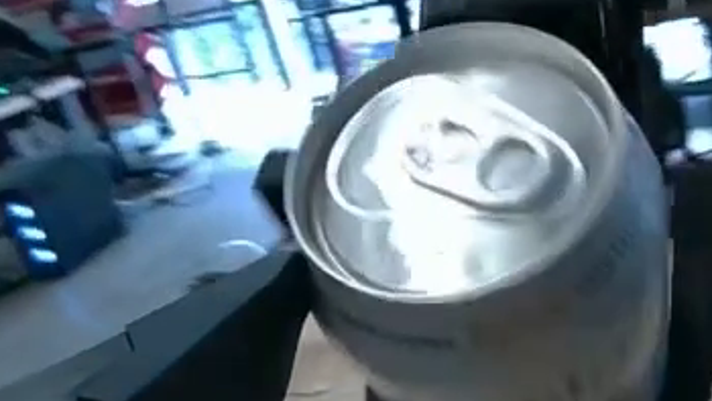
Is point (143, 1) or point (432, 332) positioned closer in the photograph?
point (432, 332)

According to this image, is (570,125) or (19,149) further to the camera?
(19,149)

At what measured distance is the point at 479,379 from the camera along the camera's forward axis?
0.097 metres

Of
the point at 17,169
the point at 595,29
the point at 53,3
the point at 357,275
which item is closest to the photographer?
the point at 357,275

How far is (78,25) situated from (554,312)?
5.076 meters

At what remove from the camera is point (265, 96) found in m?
5.005

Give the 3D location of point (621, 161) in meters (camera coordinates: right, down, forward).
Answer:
(0.037, -0.005, 0.089)

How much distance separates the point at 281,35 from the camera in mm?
4812

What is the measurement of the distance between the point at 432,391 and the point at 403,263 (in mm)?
21

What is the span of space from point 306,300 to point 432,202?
0.088 feet

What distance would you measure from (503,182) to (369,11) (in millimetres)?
4652

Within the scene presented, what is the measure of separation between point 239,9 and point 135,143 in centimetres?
123.2

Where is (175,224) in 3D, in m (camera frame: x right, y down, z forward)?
(-1.071, 0.143, 4.200)

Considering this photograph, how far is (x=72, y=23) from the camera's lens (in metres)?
4.633

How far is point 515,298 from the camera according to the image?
0.293 feet

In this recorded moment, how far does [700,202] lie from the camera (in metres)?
0.157

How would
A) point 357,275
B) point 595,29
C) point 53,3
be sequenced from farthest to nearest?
point 53,3, point 595,29, point 357,275

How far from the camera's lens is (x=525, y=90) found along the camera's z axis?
101 millimetres

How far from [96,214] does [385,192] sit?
4.201 meters

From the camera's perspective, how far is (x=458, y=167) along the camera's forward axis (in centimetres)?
9.9

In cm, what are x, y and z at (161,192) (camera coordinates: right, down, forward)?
(-130.6, -6.2, 474.1)

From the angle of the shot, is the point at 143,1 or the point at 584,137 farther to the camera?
the point at 143,1

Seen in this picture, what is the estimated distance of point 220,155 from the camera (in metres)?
5.201
